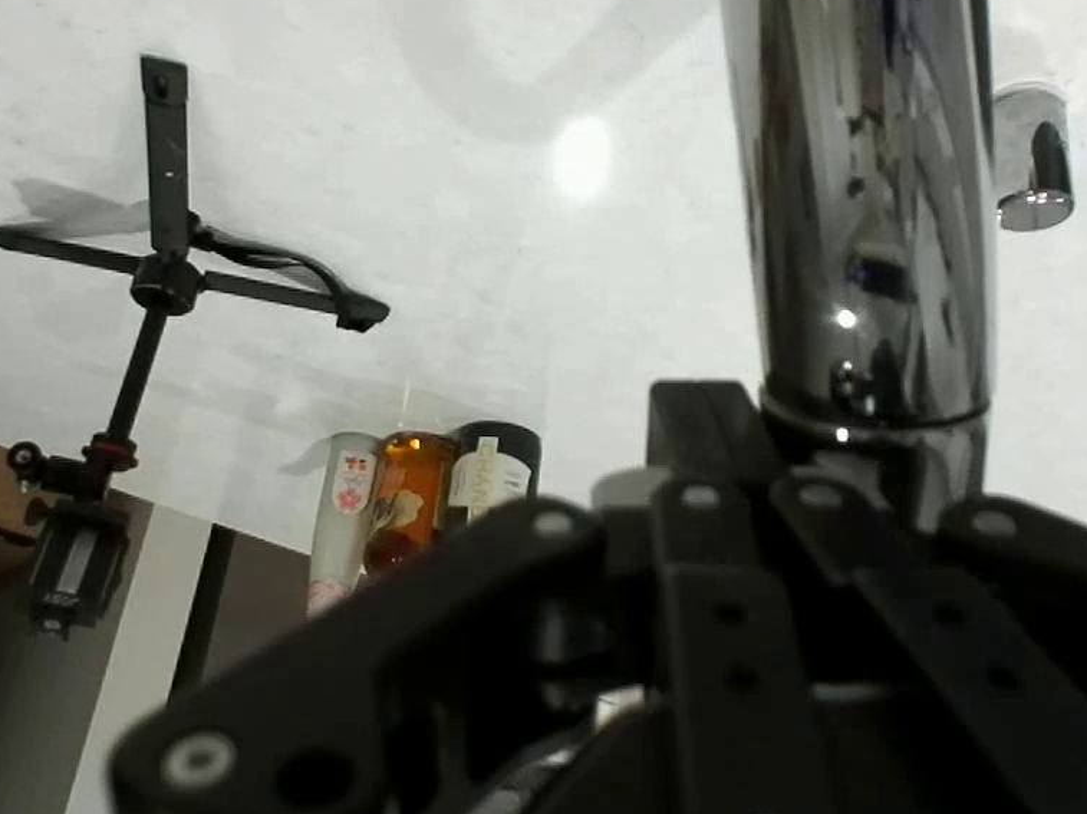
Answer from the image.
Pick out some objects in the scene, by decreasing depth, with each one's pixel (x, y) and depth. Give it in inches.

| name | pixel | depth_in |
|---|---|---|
| amber glass bottle | [414, 471] | 41.6 |
| clear bottle | [341, 527] | 41.3 |
| dark bottle | [497, 462] | 39.6 |
| small chrome knob | [1033, 183] | 21.4 |

